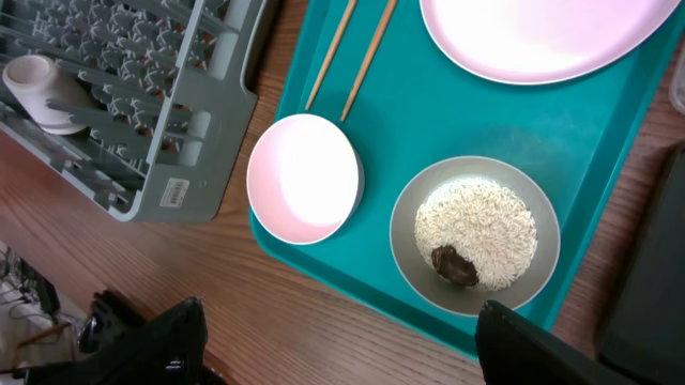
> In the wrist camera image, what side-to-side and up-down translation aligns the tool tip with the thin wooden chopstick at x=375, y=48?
1.3 inches right; 2.3 inches up
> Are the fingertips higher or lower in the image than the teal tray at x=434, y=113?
lower
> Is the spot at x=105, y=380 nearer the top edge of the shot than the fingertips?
no
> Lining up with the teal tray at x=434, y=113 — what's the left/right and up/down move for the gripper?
3.3 inches right; 0.2 inches up
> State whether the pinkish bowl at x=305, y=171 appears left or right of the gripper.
left
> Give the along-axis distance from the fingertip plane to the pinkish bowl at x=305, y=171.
about 10.4 inches
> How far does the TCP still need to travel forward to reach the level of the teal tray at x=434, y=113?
about 9.6 inches
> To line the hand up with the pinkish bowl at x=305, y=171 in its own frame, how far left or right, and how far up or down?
1.4 inches left; 2.3 inches down
